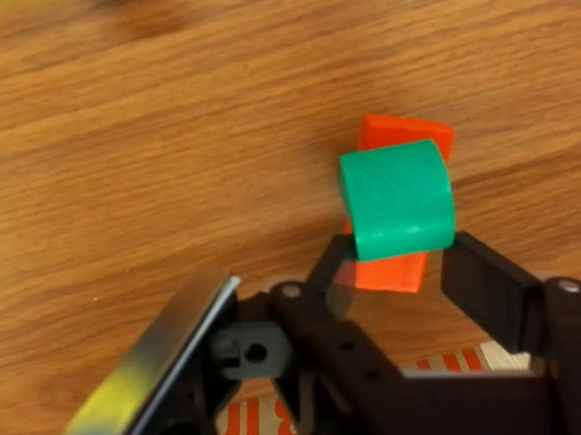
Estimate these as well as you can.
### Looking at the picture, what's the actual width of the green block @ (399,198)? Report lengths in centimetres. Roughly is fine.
About 3 cm across.

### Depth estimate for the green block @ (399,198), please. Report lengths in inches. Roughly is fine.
About 6 in.

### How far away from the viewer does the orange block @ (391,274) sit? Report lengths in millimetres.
Somewhere near 184 mm.

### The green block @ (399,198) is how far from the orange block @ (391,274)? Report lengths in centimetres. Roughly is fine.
approx 4 cm

